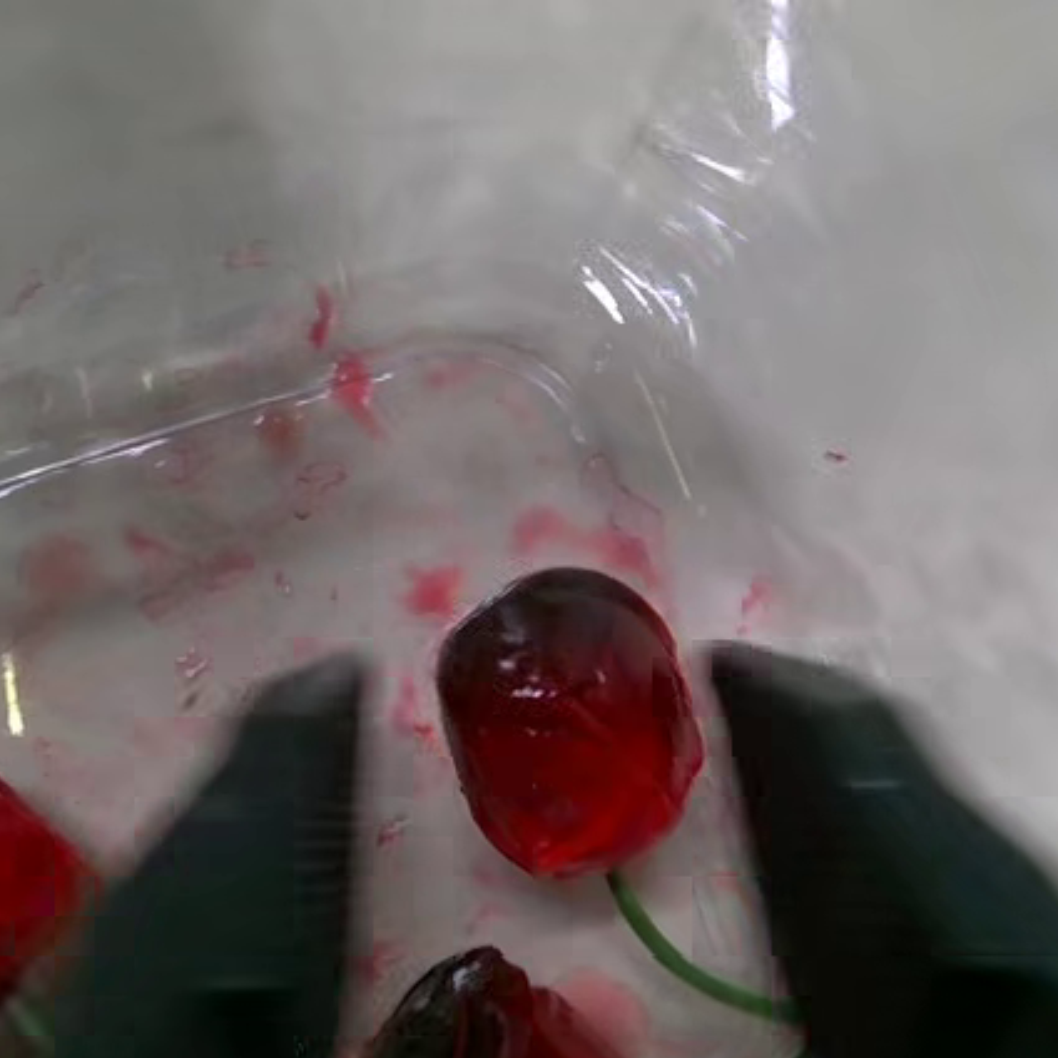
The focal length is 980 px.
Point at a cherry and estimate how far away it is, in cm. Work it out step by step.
Position in the image: (566, 720)
Edge pixels: (526, 575), (615, 865)
Size in pixels = sqrt((615 - 526)^2 + (865 - 575)^2) = 303 px
Physical size ≈ 3.0 cm
Distance = focal length * physical size / size in pixels = 980 * 3.0 / 303 = 9.7 cm
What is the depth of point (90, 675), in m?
0.12
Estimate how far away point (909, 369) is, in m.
0.12
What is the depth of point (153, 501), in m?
0.12
